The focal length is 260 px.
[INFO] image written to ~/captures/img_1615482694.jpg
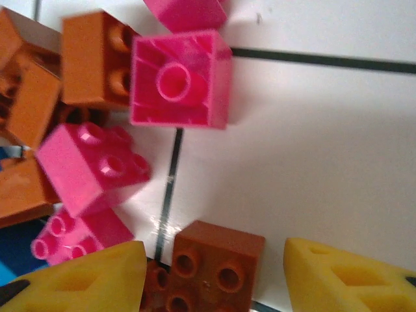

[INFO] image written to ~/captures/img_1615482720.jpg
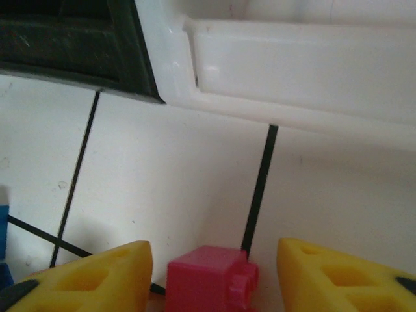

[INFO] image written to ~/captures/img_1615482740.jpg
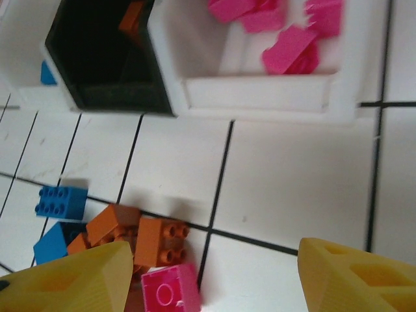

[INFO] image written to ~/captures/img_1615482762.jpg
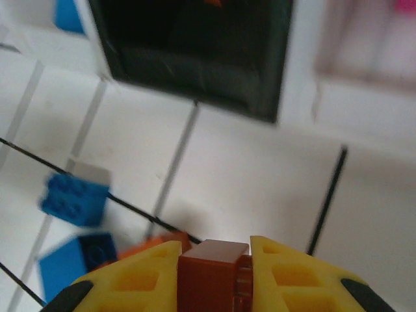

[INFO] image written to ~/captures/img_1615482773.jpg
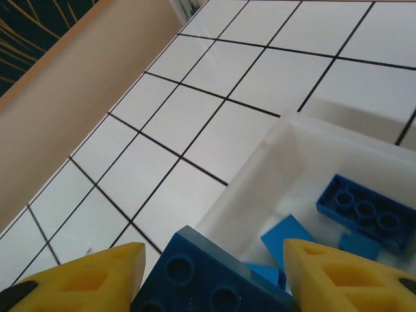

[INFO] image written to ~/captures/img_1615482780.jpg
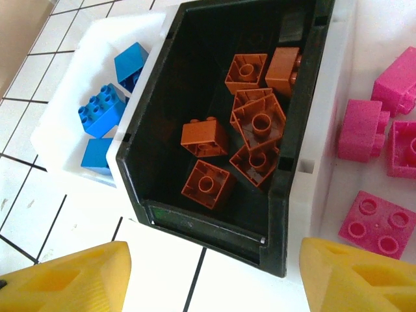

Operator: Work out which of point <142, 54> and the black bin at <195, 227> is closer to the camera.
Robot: The black bin at <195, 227>
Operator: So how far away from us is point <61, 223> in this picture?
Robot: 0.296 m
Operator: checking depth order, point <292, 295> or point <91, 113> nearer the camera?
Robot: Point <292, 295>
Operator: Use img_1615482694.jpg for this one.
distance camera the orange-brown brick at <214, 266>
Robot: 0.087 m
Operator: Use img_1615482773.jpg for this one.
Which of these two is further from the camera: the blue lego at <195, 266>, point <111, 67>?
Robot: Point <111, 67>
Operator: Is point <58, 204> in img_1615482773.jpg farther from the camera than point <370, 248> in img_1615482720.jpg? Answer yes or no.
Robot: Yes
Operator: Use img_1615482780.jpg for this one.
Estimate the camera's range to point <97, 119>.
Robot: 0.248 m
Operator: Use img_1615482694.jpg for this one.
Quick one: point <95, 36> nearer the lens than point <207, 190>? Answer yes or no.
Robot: Yes
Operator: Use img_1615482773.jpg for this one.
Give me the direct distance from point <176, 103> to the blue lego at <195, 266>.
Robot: 0.327 m
